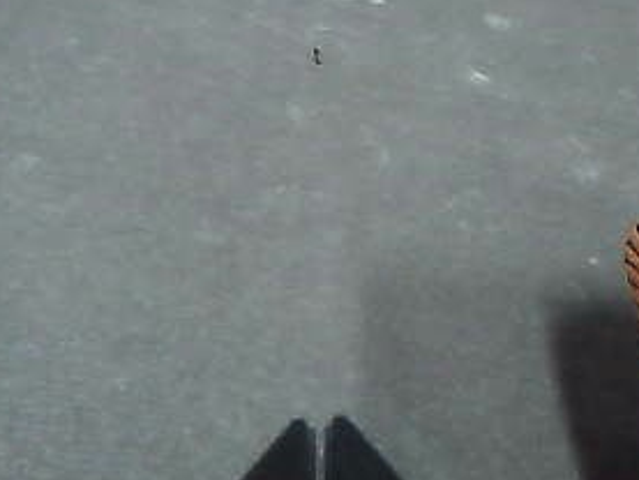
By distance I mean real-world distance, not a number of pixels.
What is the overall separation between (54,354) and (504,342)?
142 mm

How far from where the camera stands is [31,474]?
26.4cm

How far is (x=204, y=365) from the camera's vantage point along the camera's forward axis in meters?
0.31

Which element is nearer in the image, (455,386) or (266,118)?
(455,386)

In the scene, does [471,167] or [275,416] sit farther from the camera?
[471,167]

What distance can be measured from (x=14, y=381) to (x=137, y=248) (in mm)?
71

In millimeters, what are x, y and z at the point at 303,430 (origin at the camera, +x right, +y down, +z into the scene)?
(-2, 23, 126)

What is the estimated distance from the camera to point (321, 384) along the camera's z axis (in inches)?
12.22

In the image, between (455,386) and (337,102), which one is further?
(337,102)

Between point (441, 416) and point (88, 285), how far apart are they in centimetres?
11.4

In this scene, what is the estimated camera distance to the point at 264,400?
11.82 inches

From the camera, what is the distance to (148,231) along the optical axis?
0.35m

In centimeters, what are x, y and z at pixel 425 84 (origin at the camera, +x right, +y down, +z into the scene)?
(4.9, -7.3, 48.3)

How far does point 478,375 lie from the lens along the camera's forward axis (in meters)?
0.33

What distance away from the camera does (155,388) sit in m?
0.29

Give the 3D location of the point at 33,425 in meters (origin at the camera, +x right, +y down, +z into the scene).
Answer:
(-0.074, 0.048, 0.276)

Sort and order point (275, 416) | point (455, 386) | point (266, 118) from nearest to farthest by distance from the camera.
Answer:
point (275, 416)
point (455, 386)
point (266, 118)

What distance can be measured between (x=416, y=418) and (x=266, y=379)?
45mm

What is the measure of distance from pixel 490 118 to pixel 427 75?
0.04 meters

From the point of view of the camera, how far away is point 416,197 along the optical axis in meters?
0.40

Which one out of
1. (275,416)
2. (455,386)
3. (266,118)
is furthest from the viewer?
(266,118)

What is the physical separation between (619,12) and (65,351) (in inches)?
16.87

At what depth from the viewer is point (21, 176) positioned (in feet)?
1.19
